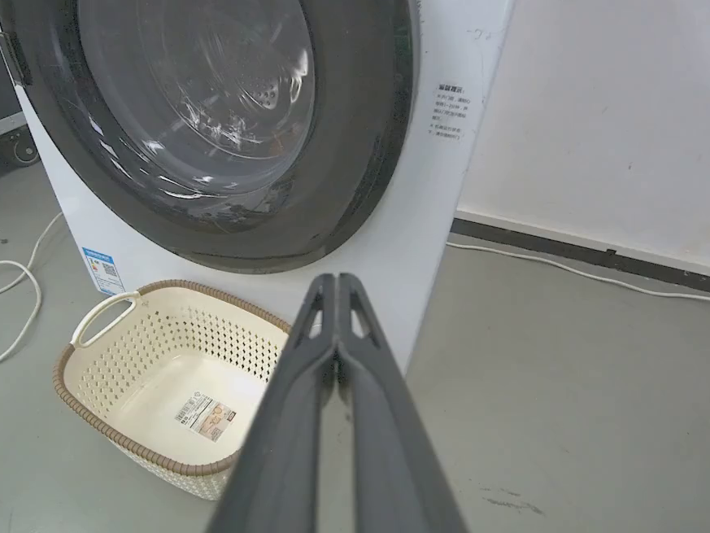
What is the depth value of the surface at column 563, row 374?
0.750 metres
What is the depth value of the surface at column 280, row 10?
0.376 metres
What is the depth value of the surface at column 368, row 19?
0.308 metres
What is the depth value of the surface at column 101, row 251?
0.663 metres
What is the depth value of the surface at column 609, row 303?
0.904 metres
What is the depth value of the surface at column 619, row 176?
0.862 metres
